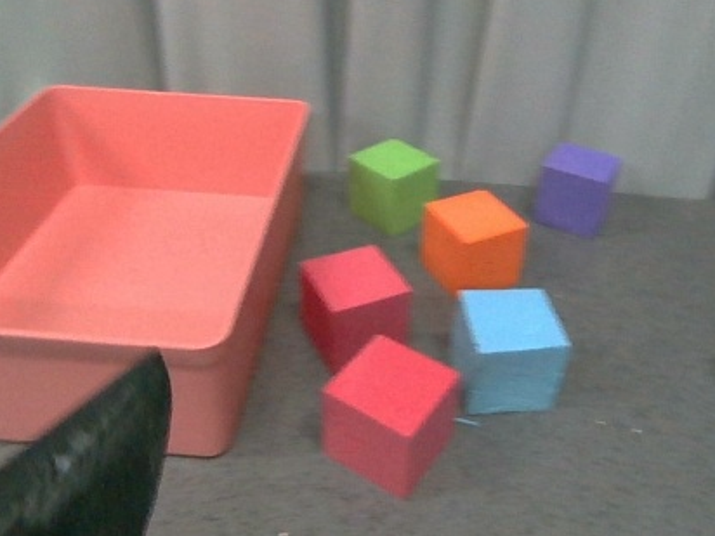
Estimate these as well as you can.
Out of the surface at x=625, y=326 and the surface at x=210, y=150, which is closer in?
surface at x=625, y=326

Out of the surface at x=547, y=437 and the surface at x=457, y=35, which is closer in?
surface at x=547, y=437

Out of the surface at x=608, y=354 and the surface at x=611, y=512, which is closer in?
surface at x=611, y=512

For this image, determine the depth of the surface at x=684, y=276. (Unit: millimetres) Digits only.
602

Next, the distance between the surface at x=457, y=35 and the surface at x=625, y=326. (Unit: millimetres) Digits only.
318

